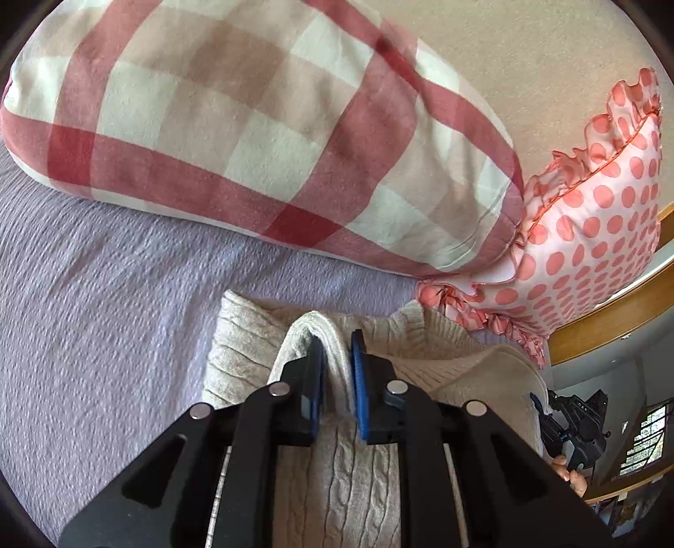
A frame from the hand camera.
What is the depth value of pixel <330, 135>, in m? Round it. 0.12 m.
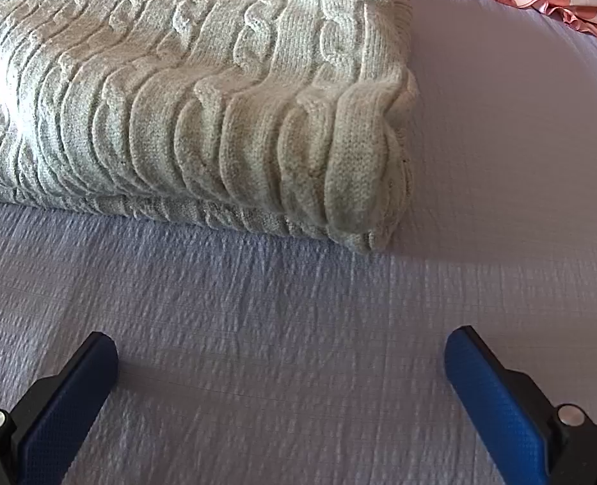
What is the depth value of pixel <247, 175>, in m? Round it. 0.10 m.
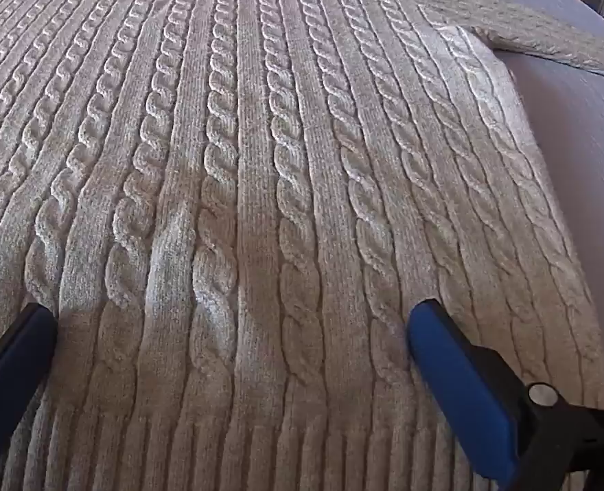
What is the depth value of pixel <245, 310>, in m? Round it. 0.11 m.
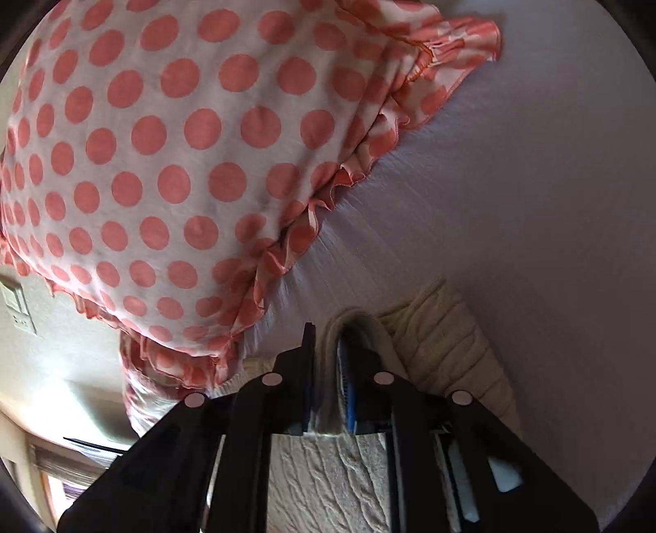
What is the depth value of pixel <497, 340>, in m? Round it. 0.08 m.
